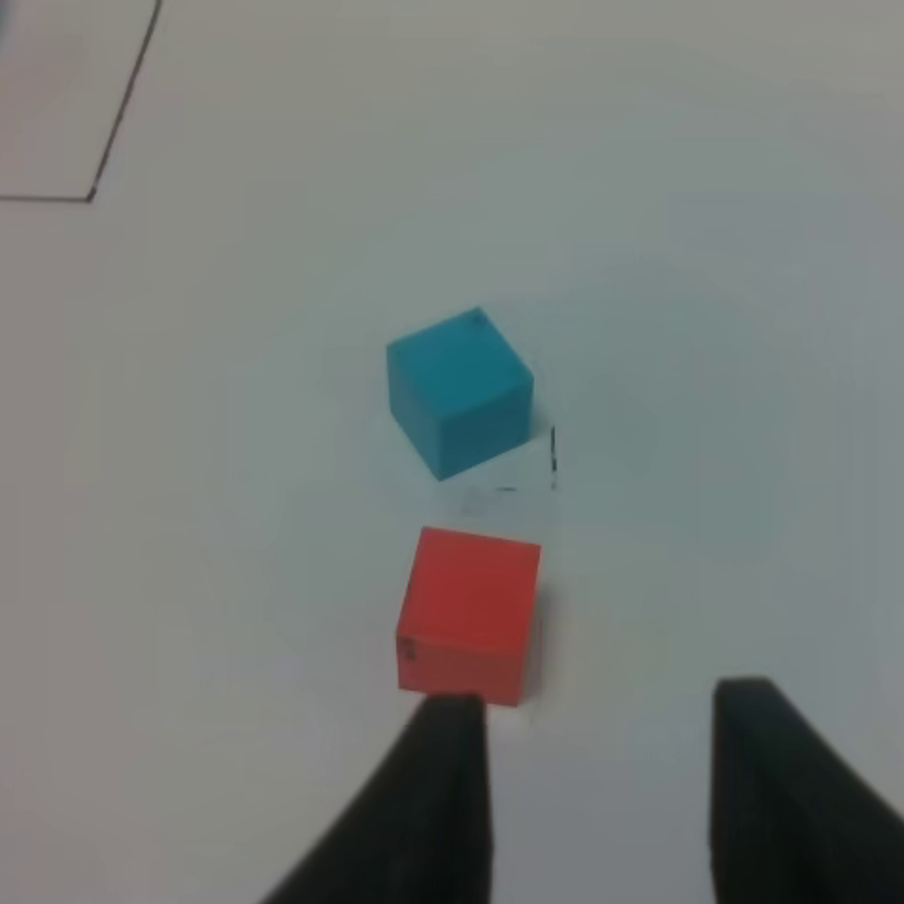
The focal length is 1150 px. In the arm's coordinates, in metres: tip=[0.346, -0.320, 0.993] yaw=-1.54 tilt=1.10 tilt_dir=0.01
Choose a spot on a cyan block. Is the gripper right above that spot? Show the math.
Cyan block: at (461, 387)
Going straight down, the gripper lands: below the image
Gap right in the image: about -0.019 m
Gap up in the image: about 0.233 m
Image right, in the arm's axes = (cos(yaw), sin(yaw)) = (cos(-1.54), sin(-1.54)) = (0.031, -1.000)
Image up, in the arm's axes = (-sin(yaw), cos(yaw)) = (1.000, 0.031)
Move = gap right * image right + gap up * image up = -0.019 * (0.031, -1.000) + 0.233 * (1.000, 0.031) = (0.232, 0.026) m
Goal = tip + move = (0.346, -0.320) + (0.232, 0.026) = (0.578, -0.294) m
Length of the move = sqrt(0.232^2 + 0.026^2) = 0.233 m
Lined up (within 0.02 m)? 0.233 >= 0.02, so no
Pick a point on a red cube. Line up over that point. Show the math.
Red cube: at (468, 599)
Going straight down, the gripper lands: below the image
Gap right in the image: about -0.014 m
Gap up in the image: about 0.145 m
Image right, in the arm's axes = (cos(yaw), sin(yaw)) = (cos(-1.54), sin(-1.54)) = (0.031, -1.000)
Image up, in the arm's axes = (-sin(yaw), cos(yaw)) = (1.000, 0.031)
Move = gap right * image right + gap up * image up = -0.014 * (0.031, -1.000) + 0.145 * (1.000, 0.031) = (0.145, 0.018) m
Goal = tip + move = (0.346, -0.320) + (0.145, 0.018) = (0.491, -0.302) m
Length of the move = sqrt(0.145^2 + 0.018^2) = 0.146 m
Already lined up (within 0.02 m)? 0.146 >= 0.02, so no
